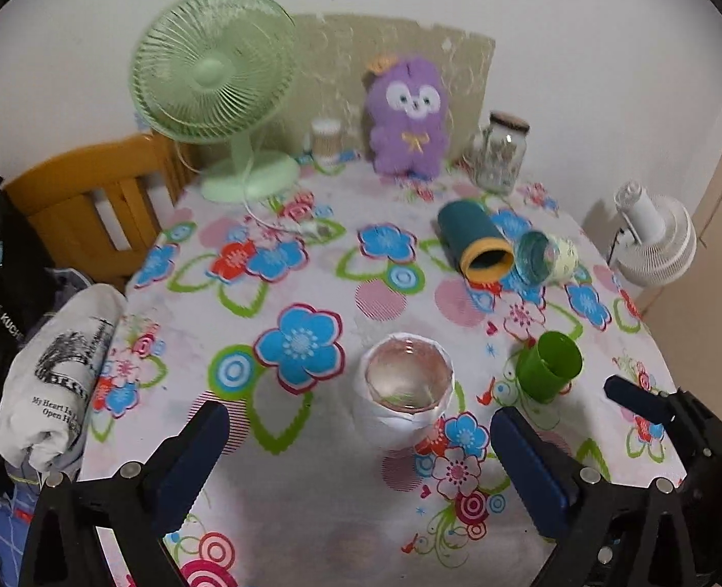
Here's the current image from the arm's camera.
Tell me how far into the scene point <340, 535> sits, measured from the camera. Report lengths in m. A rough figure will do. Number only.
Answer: 0.18
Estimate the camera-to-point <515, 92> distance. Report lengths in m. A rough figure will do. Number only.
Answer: 0.49
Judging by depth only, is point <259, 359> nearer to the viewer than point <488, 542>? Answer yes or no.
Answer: No.
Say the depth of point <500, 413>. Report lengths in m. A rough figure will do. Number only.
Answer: 0.10
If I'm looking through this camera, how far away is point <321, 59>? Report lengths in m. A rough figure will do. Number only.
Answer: 0.43
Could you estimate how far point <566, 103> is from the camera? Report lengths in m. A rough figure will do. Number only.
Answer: 0.50
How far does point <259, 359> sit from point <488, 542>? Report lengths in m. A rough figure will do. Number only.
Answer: 0.25
